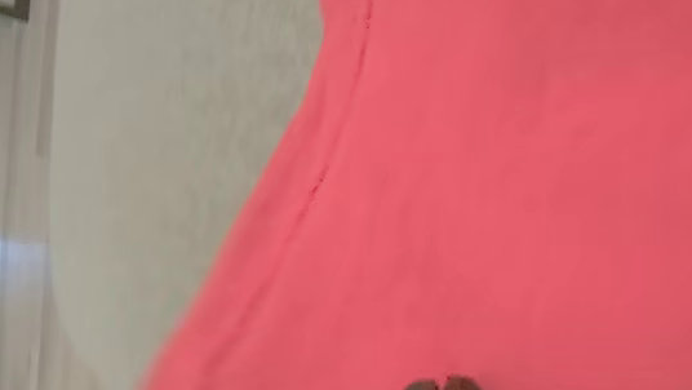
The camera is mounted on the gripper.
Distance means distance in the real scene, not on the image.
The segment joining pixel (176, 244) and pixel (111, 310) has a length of 12.5 centimetres.
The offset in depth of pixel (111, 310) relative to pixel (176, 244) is 9.6 centimetres.
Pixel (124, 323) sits 37.4 centimetres from the camera.
